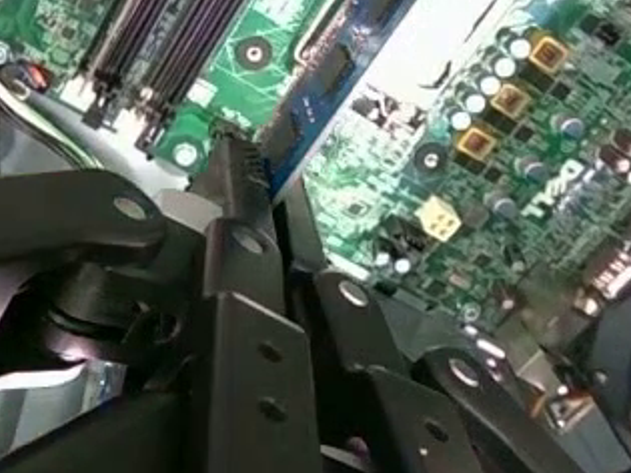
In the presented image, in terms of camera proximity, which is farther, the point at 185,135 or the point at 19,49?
the point at 185,135

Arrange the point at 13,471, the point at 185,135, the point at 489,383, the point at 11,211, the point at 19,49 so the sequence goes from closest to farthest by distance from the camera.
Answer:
the point at 13,471 < the point at 11,211 < the point at 489,383 < the point at 19,49 < the point at 185,135

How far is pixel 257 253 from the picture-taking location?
12.7cm

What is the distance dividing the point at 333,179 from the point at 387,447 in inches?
8.02

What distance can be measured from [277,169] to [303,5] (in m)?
0.118

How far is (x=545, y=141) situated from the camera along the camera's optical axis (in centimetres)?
29.6

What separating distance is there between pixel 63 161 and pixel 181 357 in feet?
0.672

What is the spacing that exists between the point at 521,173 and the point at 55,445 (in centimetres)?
25.0

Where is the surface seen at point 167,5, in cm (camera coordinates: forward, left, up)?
(24.9, 4.7, 7.4)

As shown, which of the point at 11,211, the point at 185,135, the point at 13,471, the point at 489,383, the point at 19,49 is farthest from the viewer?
the point at 185,135

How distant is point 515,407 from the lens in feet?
0.411

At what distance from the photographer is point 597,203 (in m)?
0.312

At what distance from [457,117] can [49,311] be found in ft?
0.651

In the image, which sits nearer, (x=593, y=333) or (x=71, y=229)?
(x=71, y=229)

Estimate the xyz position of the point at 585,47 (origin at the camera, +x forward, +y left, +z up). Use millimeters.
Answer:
(281, -89, 63)

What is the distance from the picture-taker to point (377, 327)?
0.417ft

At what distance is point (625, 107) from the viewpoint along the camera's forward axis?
29.4cm

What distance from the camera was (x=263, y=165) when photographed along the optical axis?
0.533 ft

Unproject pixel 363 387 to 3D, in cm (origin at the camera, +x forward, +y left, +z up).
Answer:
(10.6, -0.6, -2.0)

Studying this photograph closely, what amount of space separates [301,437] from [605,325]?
0.678 ft

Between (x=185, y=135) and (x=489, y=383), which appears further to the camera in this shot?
(x=185, y=135)

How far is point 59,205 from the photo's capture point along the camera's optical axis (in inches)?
4.12

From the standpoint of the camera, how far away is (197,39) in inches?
10.12
